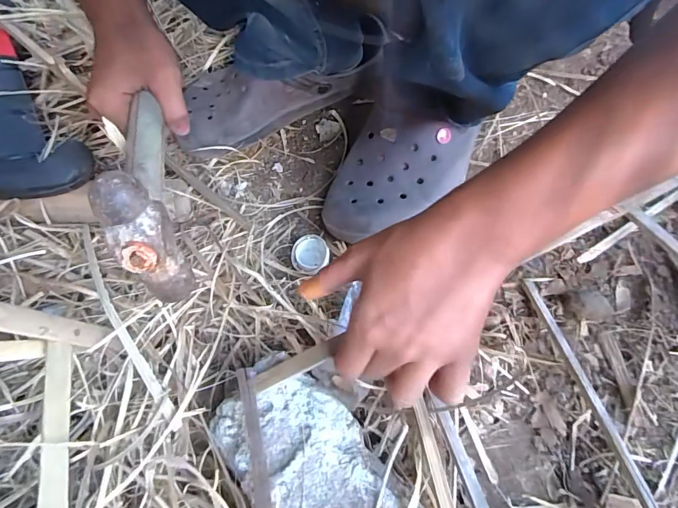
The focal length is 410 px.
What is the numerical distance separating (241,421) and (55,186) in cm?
29.5

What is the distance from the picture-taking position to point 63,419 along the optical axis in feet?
0.891

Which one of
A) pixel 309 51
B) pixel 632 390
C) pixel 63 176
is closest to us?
pixel 632 390

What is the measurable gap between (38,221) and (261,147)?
0.254 metres

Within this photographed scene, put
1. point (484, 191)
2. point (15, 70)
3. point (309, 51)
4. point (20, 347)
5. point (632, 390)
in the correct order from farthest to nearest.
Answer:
1. point (15, 70)
2. point (309, 51)
3. point (632, 390)
4. point (20, 347)
5. point (484, 191)

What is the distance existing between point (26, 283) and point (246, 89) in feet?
0.974

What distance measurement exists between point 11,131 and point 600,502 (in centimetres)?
68.5

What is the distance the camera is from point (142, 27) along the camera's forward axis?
1.019 ft

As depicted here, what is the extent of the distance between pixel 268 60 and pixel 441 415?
0.374 metres

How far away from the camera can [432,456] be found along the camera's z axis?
10.94 inches

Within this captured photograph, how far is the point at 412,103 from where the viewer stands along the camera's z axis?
0.401 meters

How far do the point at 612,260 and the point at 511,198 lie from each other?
24.7 cm

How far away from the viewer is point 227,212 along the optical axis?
1.413 feet

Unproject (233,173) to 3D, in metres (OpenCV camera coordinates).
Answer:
(-0.126, -0.096, 0.479)

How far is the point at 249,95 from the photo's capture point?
45.3 centimetres

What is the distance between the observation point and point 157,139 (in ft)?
0.927

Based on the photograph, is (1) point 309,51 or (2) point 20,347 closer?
(2) point 20,347

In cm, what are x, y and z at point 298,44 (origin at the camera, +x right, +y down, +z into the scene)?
(-4.3, -22.0, 42.9)

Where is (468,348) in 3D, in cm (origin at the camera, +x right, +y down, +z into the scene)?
(7.8, 5.7, 25.6)

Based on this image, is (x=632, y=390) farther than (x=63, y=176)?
No

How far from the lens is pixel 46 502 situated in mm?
242

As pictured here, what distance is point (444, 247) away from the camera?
238mm

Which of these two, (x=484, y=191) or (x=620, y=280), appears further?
(x=620, y=280)
